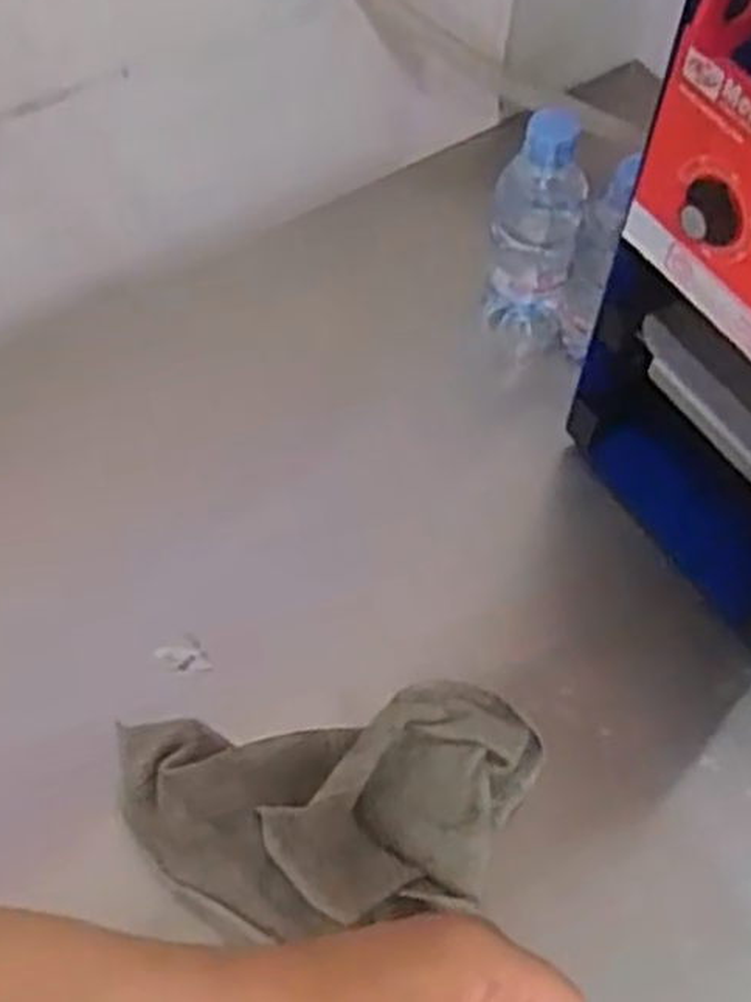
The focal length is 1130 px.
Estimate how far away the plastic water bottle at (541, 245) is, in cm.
78.5
